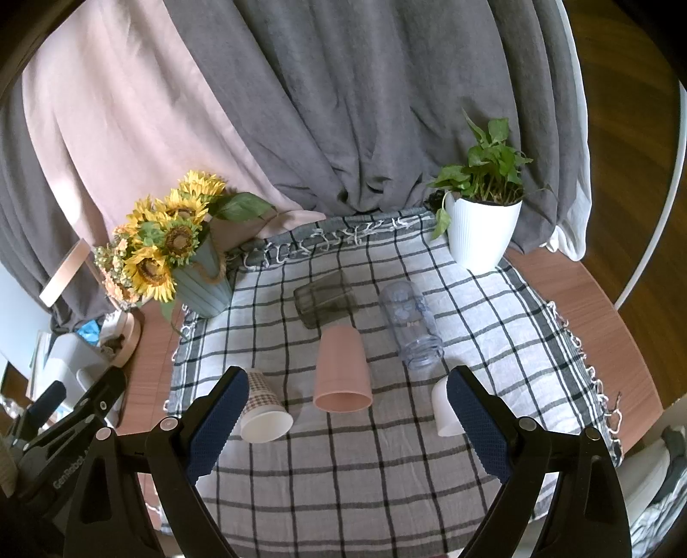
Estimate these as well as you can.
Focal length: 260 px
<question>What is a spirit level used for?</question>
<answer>A spirit level is used to check whether a surface is perfectly horizontal or vertical.</answer>
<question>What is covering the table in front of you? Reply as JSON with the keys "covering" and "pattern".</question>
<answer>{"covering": "cloth", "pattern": "checked"}</answer>
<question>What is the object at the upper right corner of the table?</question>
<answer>A leafy plant in a white pot</answer>
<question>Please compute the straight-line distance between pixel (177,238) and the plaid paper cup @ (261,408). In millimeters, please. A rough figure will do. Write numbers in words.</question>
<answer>Two hundred sixty-five millimetres</answer>
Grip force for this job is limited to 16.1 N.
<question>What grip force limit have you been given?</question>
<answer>16.1 N</answer>
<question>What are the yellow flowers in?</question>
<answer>The yellow flowers are in a blue-grey vase.</answer>
